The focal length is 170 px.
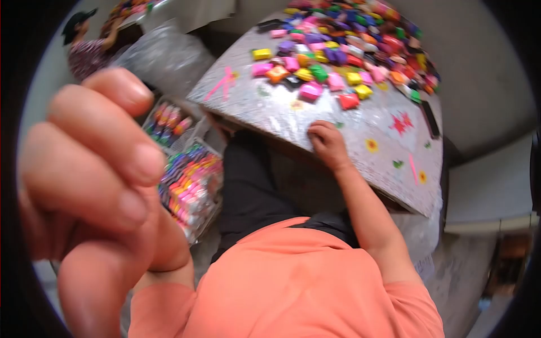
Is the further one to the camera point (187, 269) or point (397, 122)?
point (397, 122)

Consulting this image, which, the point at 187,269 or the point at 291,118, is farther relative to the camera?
the point at 291,118

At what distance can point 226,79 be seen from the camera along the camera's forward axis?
488 mm

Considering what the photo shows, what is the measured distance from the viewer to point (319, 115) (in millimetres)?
466

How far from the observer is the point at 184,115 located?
1089 mm

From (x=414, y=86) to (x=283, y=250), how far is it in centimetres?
82.3

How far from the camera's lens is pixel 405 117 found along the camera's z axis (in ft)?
1.62

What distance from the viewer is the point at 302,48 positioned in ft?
1.65

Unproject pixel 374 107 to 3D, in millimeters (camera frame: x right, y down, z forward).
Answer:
(313, -214, 488)

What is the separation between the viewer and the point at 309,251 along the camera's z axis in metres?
0.25

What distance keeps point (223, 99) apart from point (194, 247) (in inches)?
36.67

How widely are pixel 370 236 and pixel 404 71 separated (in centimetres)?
69.2

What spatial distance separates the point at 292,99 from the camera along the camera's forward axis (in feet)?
1.56

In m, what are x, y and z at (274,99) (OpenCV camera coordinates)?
(-0.016, -0.211, 0.475)

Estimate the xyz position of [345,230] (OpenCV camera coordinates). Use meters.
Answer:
(0.150, 0.137, 0.369)

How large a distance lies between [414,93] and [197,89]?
2.753 feet

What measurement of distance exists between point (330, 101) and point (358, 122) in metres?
0.10

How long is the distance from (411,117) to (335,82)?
0.33 metres

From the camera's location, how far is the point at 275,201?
0.50 meters

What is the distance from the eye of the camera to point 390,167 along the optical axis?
449mm
